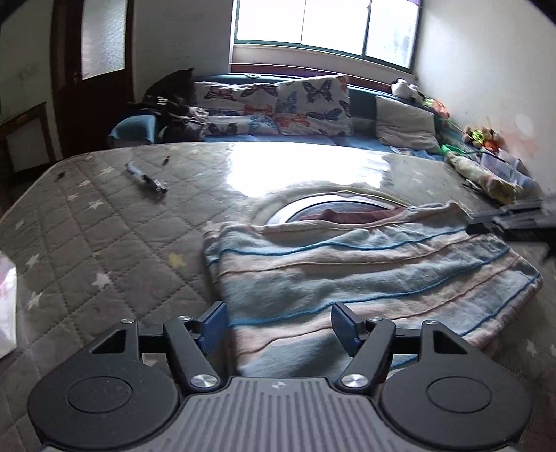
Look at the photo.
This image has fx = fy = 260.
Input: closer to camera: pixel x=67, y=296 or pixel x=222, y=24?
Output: Pixel x=67, y=296
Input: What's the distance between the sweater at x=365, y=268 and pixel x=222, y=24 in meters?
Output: 2.05 meters
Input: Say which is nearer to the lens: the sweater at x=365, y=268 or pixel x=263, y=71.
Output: The sweater at x=365, y=268
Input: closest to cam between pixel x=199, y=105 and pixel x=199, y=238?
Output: Pixel x=199, y=238
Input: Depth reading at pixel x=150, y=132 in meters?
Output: 1.11 meters
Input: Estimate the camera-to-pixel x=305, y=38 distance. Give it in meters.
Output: 2.04 meters
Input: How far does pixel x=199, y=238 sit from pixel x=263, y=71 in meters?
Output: 2.14 meters
